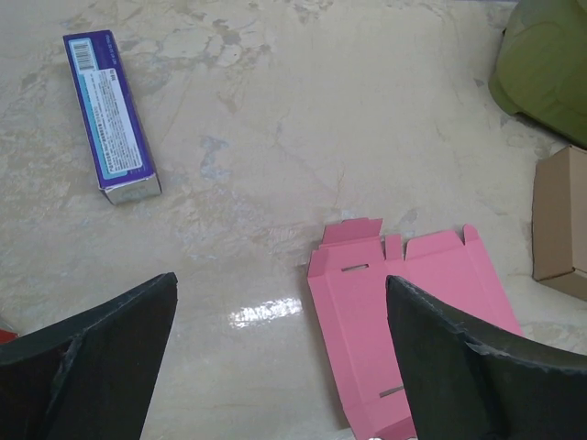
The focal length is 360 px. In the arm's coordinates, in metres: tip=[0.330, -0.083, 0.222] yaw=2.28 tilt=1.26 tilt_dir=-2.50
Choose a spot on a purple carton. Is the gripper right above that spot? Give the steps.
Purple carton: pixel (125, 167)
Going straight down, the gripper lands at: (246, 336)
Gap right in the picture ≈ -0.122 m
Gap up in the picture ≈ 0.143 m
Picture right, in the arm's axes = (cos(yaw), sin(yaw)) = (cos(2.28), sin(2.28)) = (-0.651, 0.759)
Picture up, in the arm's axes = (-sin(yaw), cos(yaw)) = (-0.759, -0.651)
Move = gap right × picture right + gap up × picture up = -0.122 × (-0.651, 0.759) + 0.143 × (-0.759, -0.651) = (-0.029, -0.186) m
Target = tip + move = (0.330, -0.083) + (-0.029, -0.186) = (0.301, -0.269) m
Length of the move = √((-0.029)² + (-0.186)²) = 0.188 m
Lined up (within 0.02 m)? 0.188 ≥ 0.02, so no
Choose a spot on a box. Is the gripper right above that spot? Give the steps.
Box: pixel (559, 210)
Going straight down, the gripper lands at: (246, 336)
Gap right in the picture ≈ 0.366 m
Gap up in the picture ≈ 0.147 m
Picture right, in the arm's axes = (cos(yaw), sin(yaw)) = (cos(2.28), sin(2.28)) = (-0.651, 0.759)
Picture up, in the arm's axes = (-sin(yaw), cos(yaw)) = (-0.759, -0.651)
Move = gap right × picture right + gap up × picture up = 0.366 × (-0.651, 0.759) + 0.147 × (-0.759, -0.651) = (-0.350, 0.182) m
Target = tip + move = (0.330, -0.083) + (-0.350, 0.182) = (-0.020, 0.099) m
Length of the move = √((-0.350)² + 0.182²) = 0.394 m
Lined up (within 0.02 m)? 0.394 ≥ 0.02, so no
